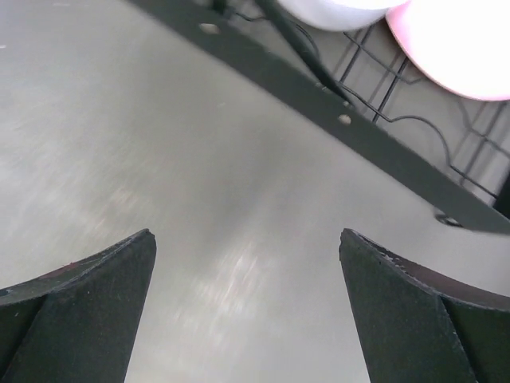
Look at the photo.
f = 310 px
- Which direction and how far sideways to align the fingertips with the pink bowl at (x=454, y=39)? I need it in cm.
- Right: 14.2 cm
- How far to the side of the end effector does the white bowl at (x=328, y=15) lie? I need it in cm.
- Right: 4.7 cm
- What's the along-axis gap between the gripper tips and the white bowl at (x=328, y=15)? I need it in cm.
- 11.5 cm
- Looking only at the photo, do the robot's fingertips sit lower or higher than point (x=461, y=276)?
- Higher
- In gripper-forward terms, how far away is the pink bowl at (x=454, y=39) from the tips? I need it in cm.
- 13.8 cm
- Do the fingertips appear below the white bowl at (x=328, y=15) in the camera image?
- Yes
